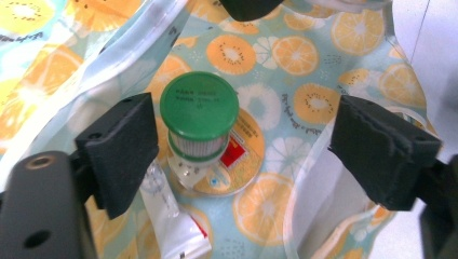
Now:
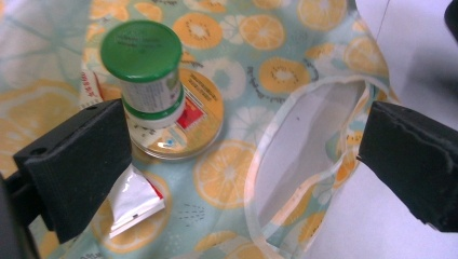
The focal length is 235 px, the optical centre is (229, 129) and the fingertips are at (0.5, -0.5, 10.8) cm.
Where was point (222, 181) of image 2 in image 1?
[261, 216]
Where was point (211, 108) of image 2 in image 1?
[252, 145]
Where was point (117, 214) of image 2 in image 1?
[164, 250]
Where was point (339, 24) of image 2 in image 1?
[375, 49]
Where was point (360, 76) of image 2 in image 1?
[397, 107]
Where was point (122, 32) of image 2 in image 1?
[180, 86]
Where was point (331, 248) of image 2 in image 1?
out of view
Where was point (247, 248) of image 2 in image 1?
out of view
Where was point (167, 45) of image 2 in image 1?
[224, 99]
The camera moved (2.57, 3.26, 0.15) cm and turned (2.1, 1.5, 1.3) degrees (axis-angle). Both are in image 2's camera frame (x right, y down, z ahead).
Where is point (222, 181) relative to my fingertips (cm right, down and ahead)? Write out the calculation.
In image 1: (261, 216)
Lens distortion: small
Corrected for the turn = (261, 216) rotated by (-2.1, -1.5, -1.3) degrees = (257, 225)
Shift in y = 225 - 181 = 44 px
Pixels from centre = 225 - 129 = 96 px
Depth = (focal length · move down - pixels from centre · move ahead) / shift = (235 · 3.26 - 96 · 0.15) / 44 = (766.1 - 14.4) / 44 = 751.7 / 44 = 17.1 cm
Right of the camera = (x - centre x) · depth / focal length = (222 - 229) · 17.1 / 235 = -0.5 cm
Down from the camera = (y - centre y) · depth / focal length = (181 - 129) · 17.1 / 235 = 3.8 cm
From the fingertips = (right, down, depth) - fingertips = (-0.5, 3.8, 17.1) - (0.5, -0.5, 10.8) = (-1.0, 4.3, 6.3) cm
Would closing now pinch that exact spot? no
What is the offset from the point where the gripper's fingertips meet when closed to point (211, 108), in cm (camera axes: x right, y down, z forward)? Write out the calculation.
In image 1: (252, 145)
Lens distortion: small
Corrected for the turn = (252, 145) rotated by (-2.1, -1.5, -1.3) degrees = (246, 153)
Shift in y = 153 - 108 = 45 px
Pixels from centre = 153 - 129 = 24 px
Depth = (focal length · move down - pixels from centre · move ahead) / shift = (235 · 3.26 - 24 · 0.15) / 45 = (766.1 - 3.6) / 45 = 762.5 / 45 = 16.9 cm
Right of the camera = (x - centre x) · depth / focal length = (211 - 229) · 16.9 / 235 = -1.3 cm
Down from the camera = (y - centre y) · depth / focal length = (108 - 129) · 16.9 / 235 = -1.5 cm
From the fingertips = (right, down, depth) - fingertips = (-1.3, -1.5, 16.9) - (0.5, -0.5, 10.8) = (-1.8, -1.0, 6.1) cm
Would closing now pinch that exact spot? no
